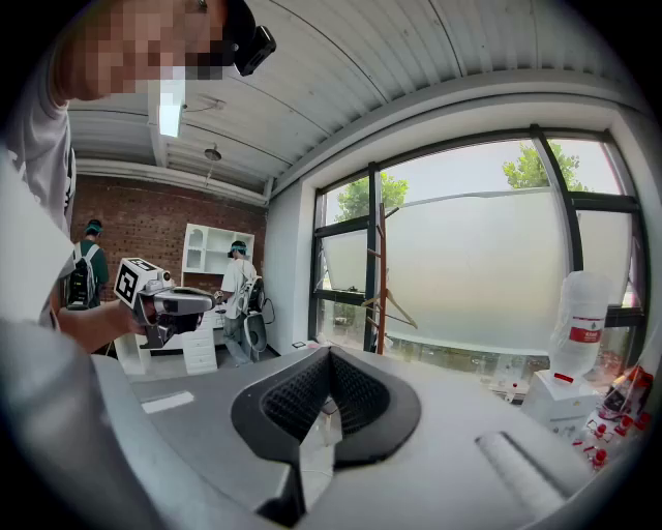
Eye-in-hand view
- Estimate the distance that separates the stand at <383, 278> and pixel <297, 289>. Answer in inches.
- I get 55.0 inches.
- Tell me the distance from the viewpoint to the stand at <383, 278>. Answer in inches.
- Estimated at 32.2 inches.
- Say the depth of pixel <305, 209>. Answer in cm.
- Estimated at 206.2 centimeters.
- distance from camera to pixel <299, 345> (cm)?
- That's 195.1 centimeters.
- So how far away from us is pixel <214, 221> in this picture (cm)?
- Maybe 213.2 centimeters.
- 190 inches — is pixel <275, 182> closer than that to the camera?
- Yes
